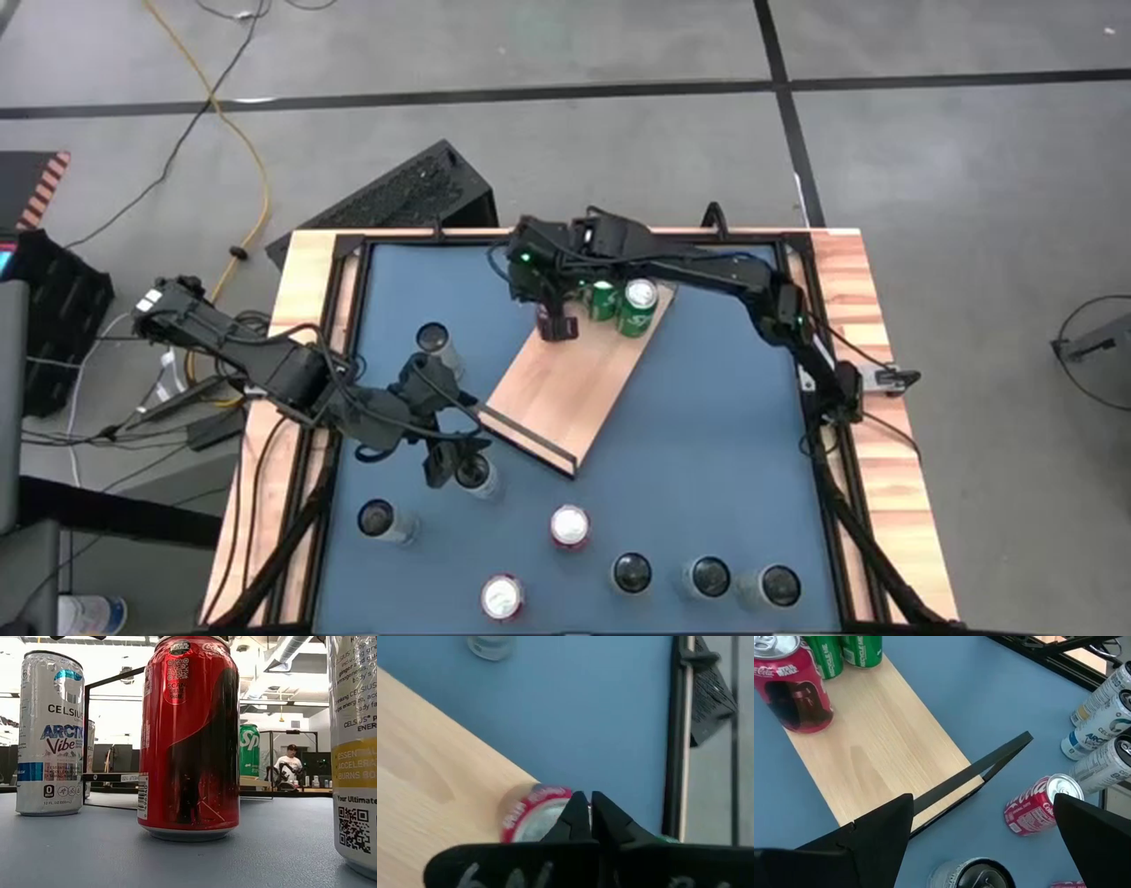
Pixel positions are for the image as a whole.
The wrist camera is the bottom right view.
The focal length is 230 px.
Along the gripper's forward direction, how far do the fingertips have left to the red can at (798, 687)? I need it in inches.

I'd say 6.7 in.

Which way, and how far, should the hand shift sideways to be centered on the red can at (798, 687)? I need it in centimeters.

About 19.8 cm left, I think.

